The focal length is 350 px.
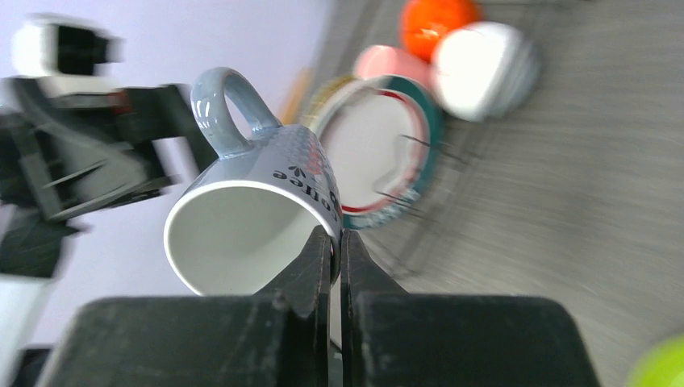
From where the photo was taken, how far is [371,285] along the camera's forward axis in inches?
3.28

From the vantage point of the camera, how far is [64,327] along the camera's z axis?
2.316 ft

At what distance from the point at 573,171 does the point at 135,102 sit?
43.7 centimetres

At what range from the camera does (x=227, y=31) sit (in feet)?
2.43

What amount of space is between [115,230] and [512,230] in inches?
29.00

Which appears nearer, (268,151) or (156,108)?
(268,151)

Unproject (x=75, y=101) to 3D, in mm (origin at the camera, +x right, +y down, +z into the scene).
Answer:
(-195, -67, 250)

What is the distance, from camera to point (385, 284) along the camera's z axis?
0.277ft

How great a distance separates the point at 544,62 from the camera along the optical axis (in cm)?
42.3

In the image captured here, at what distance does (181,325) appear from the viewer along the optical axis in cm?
3.2

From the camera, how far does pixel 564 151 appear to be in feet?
1.26

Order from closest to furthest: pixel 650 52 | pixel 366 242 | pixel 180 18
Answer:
1. pixel 650 52
2. pixel 366 242
3. pixel 180 18

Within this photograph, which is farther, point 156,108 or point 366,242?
point 366,242

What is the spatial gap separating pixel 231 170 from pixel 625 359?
0.37 meters

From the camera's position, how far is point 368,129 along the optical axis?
410mm

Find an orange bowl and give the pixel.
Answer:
(431, 24)

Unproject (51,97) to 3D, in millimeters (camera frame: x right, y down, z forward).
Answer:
(-203, -68, 239)

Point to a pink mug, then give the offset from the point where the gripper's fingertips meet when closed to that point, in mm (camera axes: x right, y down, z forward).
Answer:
(383, 60), offset (55, -192, 307)

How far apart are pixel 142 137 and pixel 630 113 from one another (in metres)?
0.46
